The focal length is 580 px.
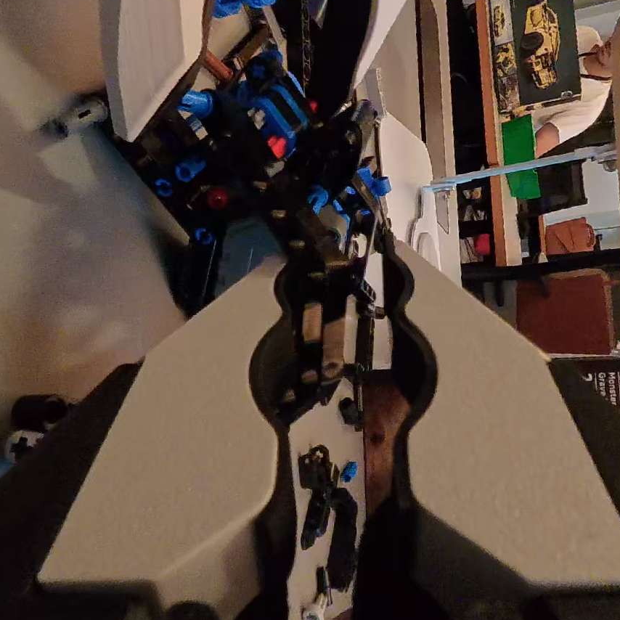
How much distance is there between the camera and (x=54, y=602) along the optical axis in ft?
0.207

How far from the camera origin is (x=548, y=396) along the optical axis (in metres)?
0.085

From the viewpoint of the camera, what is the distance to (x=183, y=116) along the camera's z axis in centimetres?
16.0

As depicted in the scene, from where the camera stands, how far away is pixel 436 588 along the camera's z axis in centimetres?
7.5

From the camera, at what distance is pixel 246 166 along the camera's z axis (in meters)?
0.132

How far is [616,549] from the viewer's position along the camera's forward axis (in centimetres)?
6.4

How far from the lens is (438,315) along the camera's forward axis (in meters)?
0.104

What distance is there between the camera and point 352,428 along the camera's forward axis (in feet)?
1.003

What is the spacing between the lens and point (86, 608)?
2.46 inches
